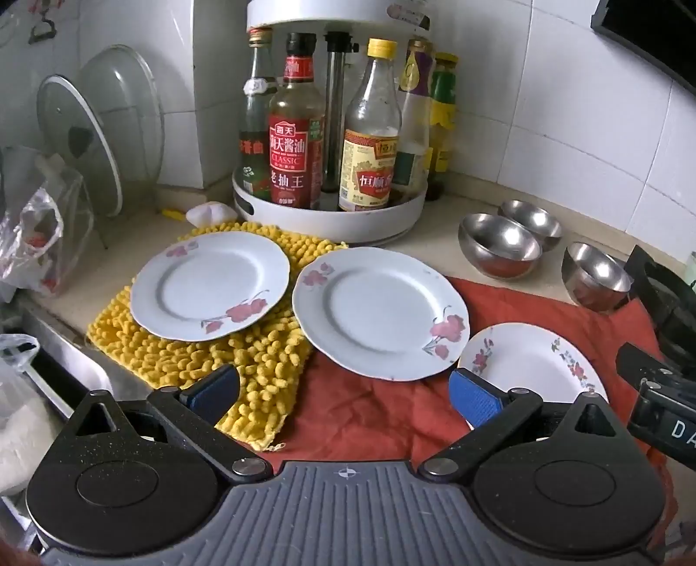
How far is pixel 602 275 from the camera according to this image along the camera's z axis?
14.42 inches

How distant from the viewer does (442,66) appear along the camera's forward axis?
418mm

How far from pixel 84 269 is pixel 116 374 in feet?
0.74

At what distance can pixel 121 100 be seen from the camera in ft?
1.02

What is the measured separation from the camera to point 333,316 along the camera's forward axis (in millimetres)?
299

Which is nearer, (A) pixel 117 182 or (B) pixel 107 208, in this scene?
(A) pixel 117 182

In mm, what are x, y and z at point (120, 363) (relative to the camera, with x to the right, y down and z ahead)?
(-203, 70, 233)

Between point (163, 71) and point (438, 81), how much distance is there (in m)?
0.42

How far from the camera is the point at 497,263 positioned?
1.146 feet

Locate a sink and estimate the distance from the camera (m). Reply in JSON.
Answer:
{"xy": [73, 362], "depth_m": 0.240}

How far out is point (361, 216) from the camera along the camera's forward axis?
0.38 m

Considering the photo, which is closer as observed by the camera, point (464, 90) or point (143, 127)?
point (143, 127)

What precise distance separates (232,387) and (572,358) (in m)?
0.32

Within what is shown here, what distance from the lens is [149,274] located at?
0.32 metres

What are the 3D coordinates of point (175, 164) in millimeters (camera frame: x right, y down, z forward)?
(-269, -187, 435)

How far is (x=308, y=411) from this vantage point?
0.766ft

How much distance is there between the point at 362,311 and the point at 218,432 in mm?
245

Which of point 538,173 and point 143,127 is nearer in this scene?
point 143,127
